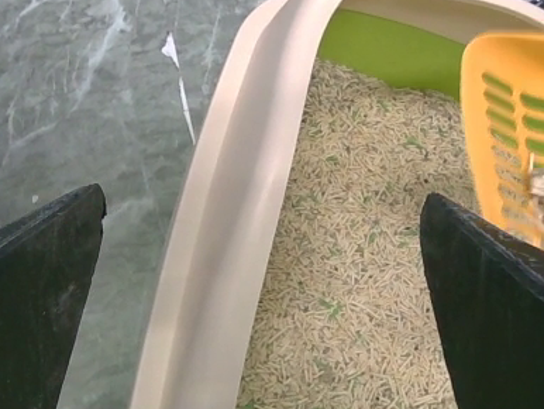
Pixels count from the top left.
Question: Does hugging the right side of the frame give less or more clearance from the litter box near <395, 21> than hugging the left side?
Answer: less

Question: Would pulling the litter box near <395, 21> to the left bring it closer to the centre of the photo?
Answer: yes

